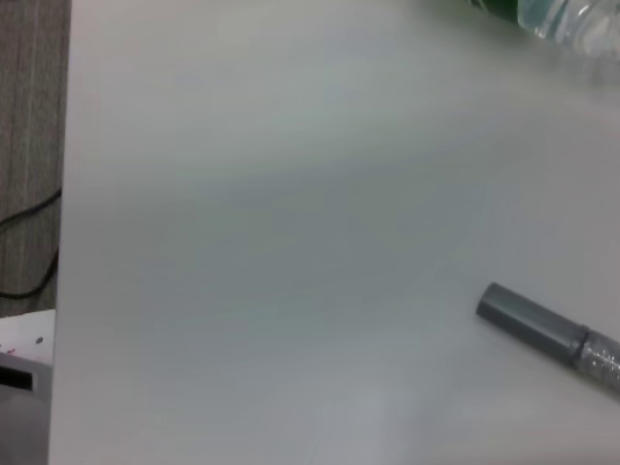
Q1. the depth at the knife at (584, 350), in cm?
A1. 21.2 cm

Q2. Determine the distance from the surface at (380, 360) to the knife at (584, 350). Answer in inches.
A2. 2.5 in

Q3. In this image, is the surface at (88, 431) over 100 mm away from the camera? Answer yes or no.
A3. Yes

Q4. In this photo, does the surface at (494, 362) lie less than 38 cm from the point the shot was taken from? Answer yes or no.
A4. Yes

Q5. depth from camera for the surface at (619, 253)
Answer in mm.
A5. 226 mm

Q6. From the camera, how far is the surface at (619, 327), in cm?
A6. 21.8 cm

